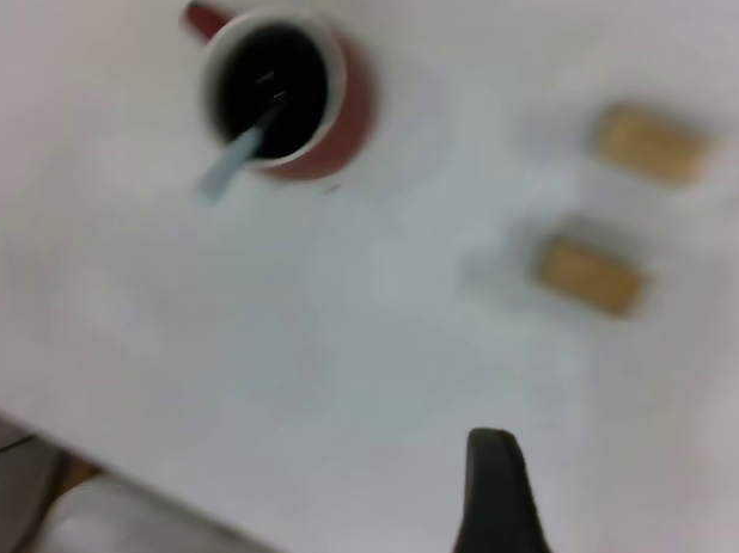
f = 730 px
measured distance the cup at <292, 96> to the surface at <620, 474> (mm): 318
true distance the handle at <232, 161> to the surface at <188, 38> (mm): 150
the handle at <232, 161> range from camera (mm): 390
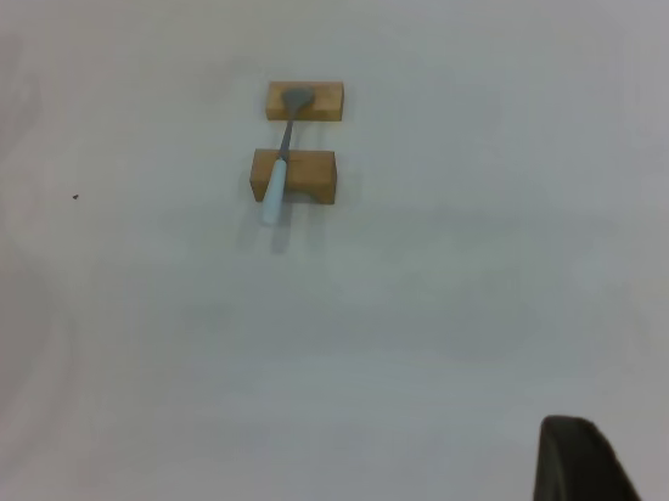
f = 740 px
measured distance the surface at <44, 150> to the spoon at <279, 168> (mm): 206
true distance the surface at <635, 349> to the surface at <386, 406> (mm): 167
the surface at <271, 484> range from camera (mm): 457
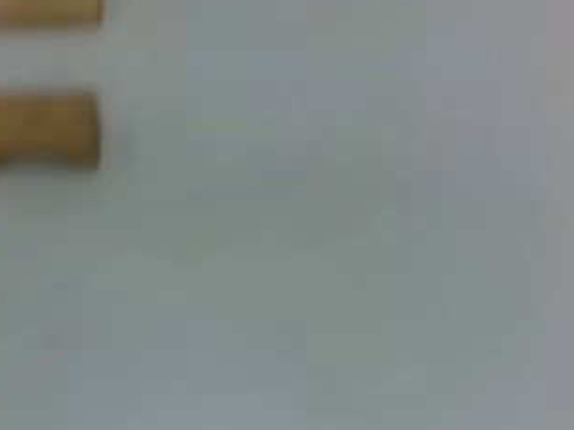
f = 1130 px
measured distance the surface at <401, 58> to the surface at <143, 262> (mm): 171
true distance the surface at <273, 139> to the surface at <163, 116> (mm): 58
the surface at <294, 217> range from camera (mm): 564
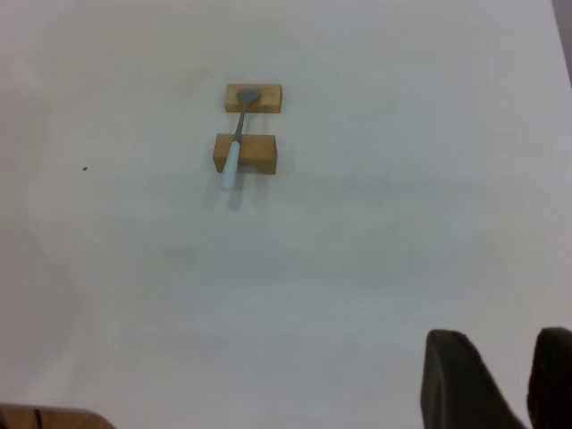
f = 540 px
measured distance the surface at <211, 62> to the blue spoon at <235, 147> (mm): 160
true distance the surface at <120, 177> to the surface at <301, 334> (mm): 253
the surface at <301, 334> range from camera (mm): 474
